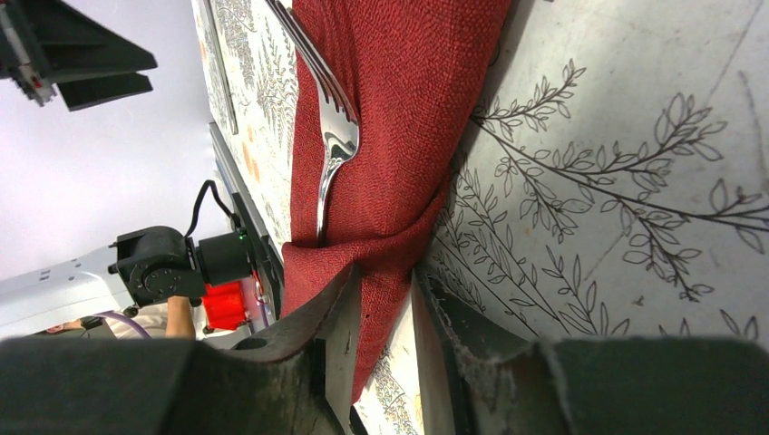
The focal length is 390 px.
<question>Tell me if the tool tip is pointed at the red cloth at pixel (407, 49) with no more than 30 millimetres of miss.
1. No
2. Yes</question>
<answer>1. No</answer>
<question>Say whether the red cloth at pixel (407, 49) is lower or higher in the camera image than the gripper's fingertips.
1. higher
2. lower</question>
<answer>1. higher</answer>
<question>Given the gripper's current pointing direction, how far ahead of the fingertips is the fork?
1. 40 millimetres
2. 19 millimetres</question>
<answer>1. 40 millimetres</answer>
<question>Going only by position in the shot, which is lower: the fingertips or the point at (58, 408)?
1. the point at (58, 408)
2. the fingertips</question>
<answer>1. the point at (58, 408)</answer>
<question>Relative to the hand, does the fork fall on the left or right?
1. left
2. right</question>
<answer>1. left</answer>
